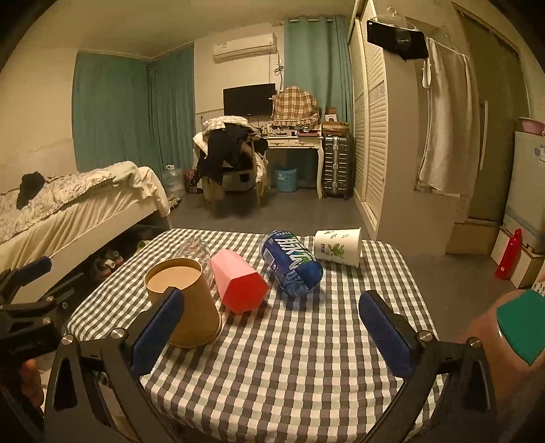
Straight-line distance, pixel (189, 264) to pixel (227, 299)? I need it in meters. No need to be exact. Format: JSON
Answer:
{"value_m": 0.07}
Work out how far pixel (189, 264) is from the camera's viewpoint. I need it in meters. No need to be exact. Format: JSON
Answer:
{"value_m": 0.25}
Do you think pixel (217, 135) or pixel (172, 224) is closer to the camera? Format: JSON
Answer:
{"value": "pixel (217, 135)"}
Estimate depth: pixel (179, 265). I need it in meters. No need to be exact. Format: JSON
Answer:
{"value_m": 0.25}
